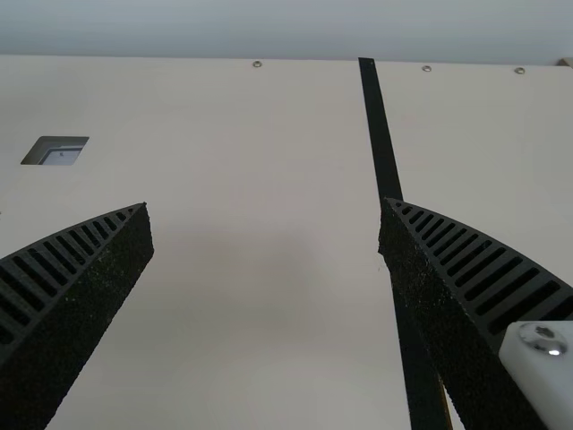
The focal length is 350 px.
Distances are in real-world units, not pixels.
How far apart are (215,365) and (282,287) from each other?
82 millimetres

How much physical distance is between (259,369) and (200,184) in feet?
0.670

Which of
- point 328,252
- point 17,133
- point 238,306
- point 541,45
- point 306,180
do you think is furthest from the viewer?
point 541,45

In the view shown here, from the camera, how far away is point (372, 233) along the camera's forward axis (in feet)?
1.115

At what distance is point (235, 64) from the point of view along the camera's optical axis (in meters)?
0.533

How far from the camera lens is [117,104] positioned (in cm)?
47.1

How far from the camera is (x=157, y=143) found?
42.2cm

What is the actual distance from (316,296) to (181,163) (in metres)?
0.219

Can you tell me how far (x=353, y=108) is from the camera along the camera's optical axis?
1.523 ft

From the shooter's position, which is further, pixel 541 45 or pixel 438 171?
pixel 541 45

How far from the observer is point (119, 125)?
443mm

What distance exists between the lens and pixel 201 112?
0.459 meters

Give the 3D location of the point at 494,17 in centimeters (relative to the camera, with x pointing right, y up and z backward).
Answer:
(32.1, 30.5, -53.8)

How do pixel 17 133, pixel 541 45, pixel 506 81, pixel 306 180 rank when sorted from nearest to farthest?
1. pixel 306 180
2. pixel 17 133
3. pixel 506 81
4. pixel 541 45

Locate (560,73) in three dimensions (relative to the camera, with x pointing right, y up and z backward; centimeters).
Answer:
(41.0, 21.1, -52.3)

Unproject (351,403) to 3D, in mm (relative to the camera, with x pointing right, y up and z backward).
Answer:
(45, -133, -246)

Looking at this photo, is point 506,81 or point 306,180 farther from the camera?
point 506,81

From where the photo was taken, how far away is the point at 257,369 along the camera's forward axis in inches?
10.33

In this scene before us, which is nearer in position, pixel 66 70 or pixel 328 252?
pixel 328 252

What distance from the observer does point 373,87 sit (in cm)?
49.7

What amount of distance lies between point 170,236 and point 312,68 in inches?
13.37

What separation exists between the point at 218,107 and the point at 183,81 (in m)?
0.086

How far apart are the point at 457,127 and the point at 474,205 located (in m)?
0.130
